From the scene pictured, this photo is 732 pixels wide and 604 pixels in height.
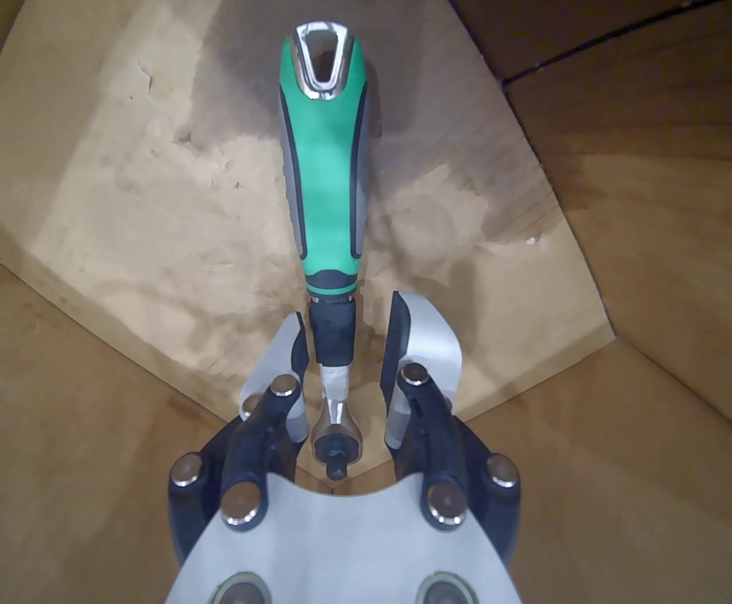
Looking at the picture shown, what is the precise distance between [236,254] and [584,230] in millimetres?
150

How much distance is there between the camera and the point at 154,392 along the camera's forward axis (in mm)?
154

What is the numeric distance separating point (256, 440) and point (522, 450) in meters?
0.141

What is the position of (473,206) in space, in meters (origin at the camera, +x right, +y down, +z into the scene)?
(0.047, -0.040, 0.114)

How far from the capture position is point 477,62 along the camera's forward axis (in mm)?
89

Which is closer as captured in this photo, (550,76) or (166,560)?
(550,76)

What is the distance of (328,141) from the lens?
0.081m

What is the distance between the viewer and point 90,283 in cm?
13.0

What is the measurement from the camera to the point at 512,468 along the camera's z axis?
0.067 metres

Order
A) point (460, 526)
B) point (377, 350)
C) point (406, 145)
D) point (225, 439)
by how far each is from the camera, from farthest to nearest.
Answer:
point (377, 350) → point (406, 145) → point (225, 439) → point (460, 526)

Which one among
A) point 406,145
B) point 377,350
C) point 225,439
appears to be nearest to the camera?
point 225,439

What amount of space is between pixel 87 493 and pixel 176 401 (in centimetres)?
5.9

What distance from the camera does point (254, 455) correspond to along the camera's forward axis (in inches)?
2.59

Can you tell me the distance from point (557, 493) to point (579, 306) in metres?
0.089

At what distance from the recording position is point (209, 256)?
0.124 meters

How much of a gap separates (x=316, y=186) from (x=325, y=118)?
0.020 metres

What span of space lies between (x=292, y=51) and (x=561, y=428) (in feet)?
0.634

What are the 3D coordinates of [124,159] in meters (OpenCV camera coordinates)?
(-0.096, -0.058, 0.104)

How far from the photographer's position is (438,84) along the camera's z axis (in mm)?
93

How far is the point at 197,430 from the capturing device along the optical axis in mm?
161

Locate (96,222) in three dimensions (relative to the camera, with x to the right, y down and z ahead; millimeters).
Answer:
(-118, -36, 116)

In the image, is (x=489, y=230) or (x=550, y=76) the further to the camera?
(x=489, y=230)
